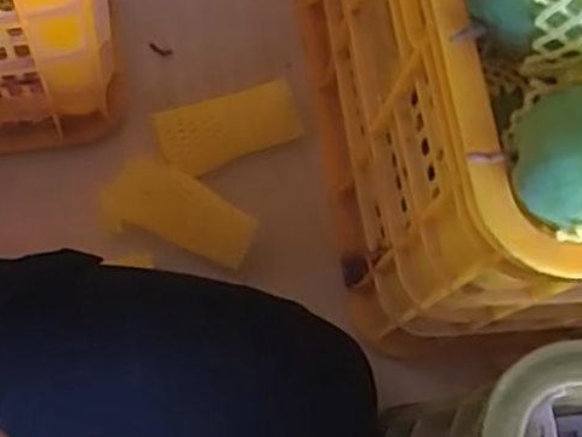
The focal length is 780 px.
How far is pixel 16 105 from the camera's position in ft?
2.037

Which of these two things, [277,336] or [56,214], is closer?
[277,336]

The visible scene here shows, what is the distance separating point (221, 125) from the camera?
702 millimetres

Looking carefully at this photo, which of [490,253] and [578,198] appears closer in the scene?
[578,198]

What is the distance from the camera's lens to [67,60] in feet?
1.866

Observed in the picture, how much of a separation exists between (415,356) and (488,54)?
27.6 cm

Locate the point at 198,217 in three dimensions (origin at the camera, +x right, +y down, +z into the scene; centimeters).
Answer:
(-7.8, -0.1, 65.3)

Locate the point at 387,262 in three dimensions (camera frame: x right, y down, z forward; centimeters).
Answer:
(7.0, 3.3, 60.0)

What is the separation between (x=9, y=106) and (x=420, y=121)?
0.329 meters

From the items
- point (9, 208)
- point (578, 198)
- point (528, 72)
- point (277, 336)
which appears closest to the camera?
point (578, 198)

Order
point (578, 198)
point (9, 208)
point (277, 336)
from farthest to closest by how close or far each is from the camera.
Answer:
point (9, 208) > point (277, 336) > point (578, 198)

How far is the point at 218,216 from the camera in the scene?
25.77 inches

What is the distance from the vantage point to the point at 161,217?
2.131 ft

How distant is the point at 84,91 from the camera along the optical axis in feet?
2.056

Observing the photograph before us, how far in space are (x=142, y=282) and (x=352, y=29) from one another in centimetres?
25.7

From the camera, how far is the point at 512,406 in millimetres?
361

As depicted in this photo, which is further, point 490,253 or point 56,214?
point 56,214

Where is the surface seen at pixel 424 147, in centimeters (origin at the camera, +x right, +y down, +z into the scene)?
(8.3, -4.5, 51.3)

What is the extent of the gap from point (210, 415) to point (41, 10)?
293 millimetres

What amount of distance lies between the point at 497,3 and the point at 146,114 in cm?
38.1

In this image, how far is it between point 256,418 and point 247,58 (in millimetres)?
448

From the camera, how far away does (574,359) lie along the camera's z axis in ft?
1.218

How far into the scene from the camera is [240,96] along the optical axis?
2.288ft
